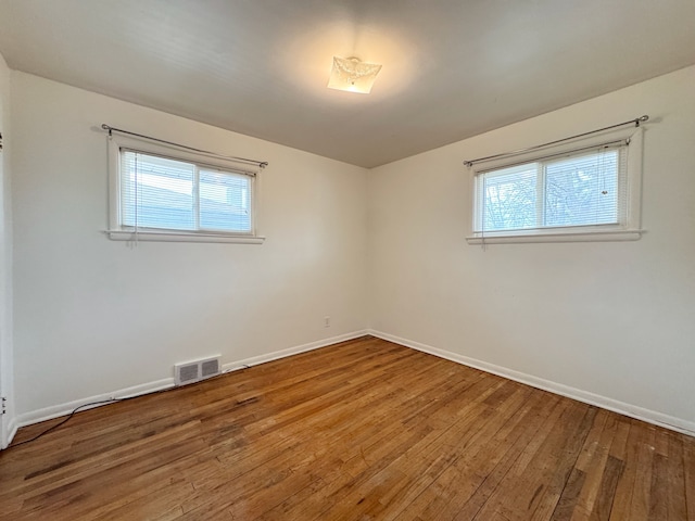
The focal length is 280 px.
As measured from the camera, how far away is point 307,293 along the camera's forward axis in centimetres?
357

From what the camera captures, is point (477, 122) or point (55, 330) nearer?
point (55, 330)

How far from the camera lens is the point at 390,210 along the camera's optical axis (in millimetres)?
3900

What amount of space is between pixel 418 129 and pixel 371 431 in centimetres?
275

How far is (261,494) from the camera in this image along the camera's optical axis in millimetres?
1403

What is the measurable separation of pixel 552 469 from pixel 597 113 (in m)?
2.62

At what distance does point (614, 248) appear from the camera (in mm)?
2182

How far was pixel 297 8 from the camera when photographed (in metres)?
1.44

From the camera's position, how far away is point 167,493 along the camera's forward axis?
1403 millimetres

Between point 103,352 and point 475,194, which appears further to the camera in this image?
point 475,194

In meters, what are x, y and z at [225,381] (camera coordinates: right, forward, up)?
(-1.18, 2.67, -1.17)

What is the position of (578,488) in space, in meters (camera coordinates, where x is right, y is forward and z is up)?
(1.21, 1.45, -1.20)

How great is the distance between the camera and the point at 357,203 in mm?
4109

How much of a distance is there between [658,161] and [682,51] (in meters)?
0.67

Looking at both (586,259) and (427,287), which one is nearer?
(586,259)

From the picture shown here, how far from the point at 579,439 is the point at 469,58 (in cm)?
262

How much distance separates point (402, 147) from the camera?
3.32 metres

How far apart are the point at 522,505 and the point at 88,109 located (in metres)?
3.83

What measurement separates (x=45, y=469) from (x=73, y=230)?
1.57 meters

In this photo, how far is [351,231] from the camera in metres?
4.04

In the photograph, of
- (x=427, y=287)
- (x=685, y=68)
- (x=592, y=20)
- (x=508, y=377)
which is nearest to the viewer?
(x=592, y=20)

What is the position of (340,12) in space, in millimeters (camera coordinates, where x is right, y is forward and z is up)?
(-37, 1463, 1311)

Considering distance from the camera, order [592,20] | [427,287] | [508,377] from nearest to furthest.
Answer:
[592,20] < [508,377] < [427,287]
